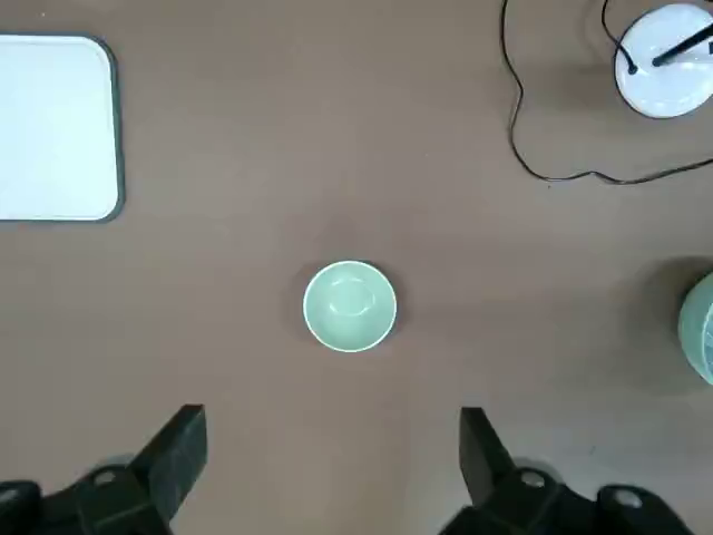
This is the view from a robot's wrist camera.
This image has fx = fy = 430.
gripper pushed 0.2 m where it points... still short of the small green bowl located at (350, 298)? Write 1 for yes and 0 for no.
1
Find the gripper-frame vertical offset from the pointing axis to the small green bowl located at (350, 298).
0.040 m down
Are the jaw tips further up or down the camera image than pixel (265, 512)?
up
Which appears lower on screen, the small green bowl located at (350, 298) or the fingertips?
the fingertips
